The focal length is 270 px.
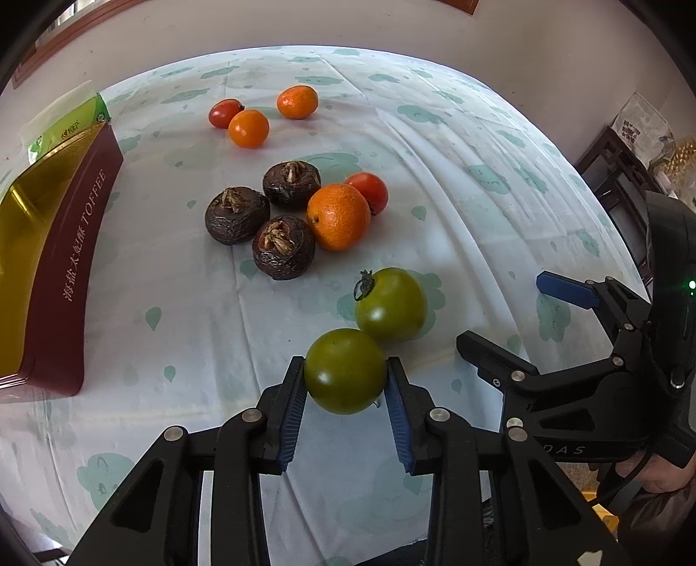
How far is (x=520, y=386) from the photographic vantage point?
0.312ft

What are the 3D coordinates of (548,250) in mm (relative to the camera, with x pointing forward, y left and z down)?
(209, -202, -45)

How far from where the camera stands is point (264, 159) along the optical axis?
189mm

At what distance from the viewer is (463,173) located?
22.7cm

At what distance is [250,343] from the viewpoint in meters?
0.128

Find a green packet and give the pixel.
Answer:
(83, 119)

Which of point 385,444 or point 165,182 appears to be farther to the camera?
point 165,182

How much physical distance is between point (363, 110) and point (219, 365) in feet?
0.945

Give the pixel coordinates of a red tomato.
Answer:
(368, 191)

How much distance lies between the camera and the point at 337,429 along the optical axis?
0.118 meters

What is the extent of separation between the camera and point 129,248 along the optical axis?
0.448 feet

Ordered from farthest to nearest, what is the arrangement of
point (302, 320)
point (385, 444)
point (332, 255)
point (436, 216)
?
point (436, 216) → point (332, 255) → point (302, 320) → point (385, 444)

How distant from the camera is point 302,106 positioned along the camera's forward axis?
8.11 inches

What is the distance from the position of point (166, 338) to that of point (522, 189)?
1.189ft

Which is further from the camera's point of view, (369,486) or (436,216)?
(436,216)

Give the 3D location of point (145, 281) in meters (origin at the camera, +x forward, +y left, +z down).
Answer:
(0.130, 0.123, -0.009)

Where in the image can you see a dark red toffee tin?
(64, 261)

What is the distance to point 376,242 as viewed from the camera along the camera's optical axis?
16.9 centimetres

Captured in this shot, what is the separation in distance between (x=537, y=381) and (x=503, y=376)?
0.018 metres

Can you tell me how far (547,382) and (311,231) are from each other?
0.462ft

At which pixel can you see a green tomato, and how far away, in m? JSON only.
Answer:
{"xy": [344, 369], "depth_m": 0.101}
